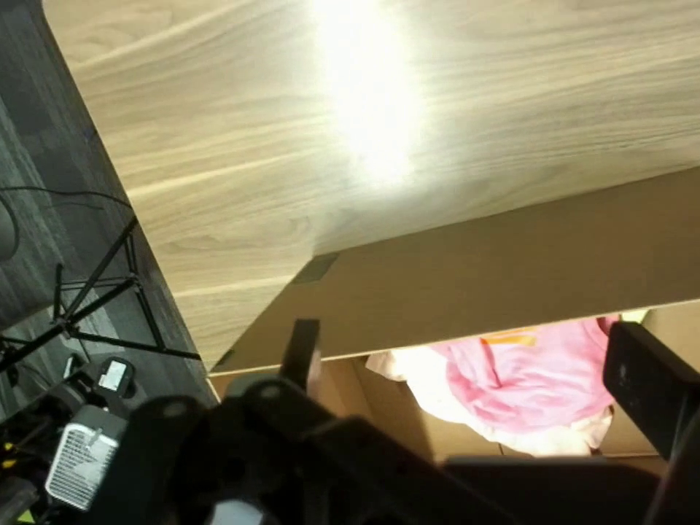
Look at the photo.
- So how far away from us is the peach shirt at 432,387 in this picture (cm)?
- Approx. 67.0 cm.
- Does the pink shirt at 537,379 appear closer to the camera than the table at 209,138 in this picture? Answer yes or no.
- Yes.
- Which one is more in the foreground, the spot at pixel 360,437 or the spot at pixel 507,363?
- The spot at pixel 360,437.
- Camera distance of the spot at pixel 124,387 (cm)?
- Approx. 200.8 cm.
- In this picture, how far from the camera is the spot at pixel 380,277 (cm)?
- Approx. 55.7 cm.
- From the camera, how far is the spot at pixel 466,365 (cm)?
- Approx. 55.8 cm.
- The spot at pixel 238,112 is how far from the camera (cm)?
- Approx. 66.1 cm.
